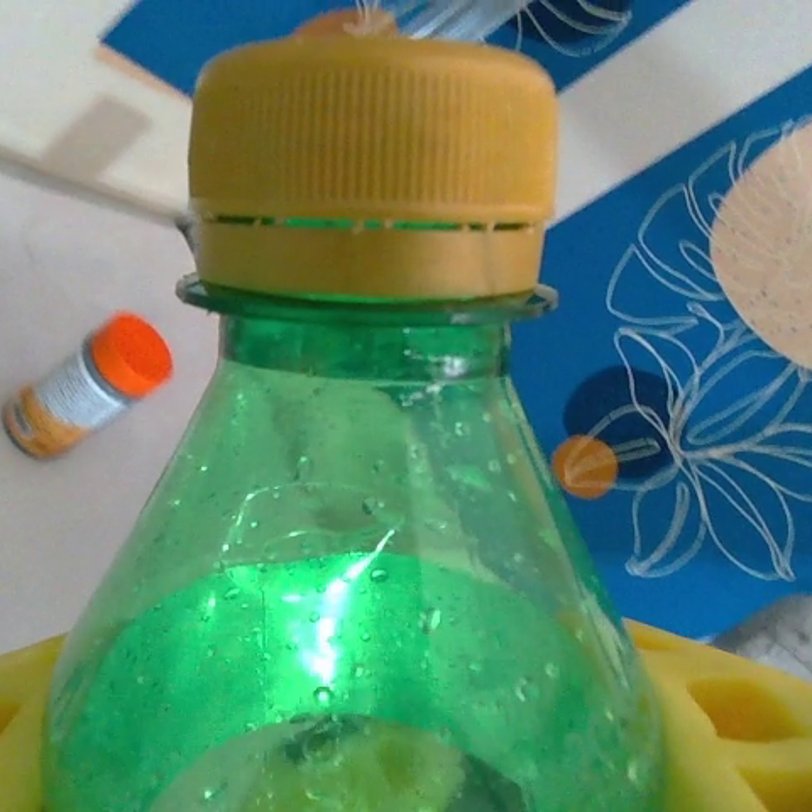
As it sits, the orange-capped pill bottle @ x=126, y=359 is 10.8 centimetres tall.
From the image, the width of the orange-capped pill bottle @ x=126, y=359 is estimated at 4.6 centimetres.
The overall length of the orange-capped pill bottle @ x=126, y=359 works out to 11.6 centimetres.
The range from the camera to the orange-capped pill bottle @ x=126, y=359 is 39.6 centimetres.
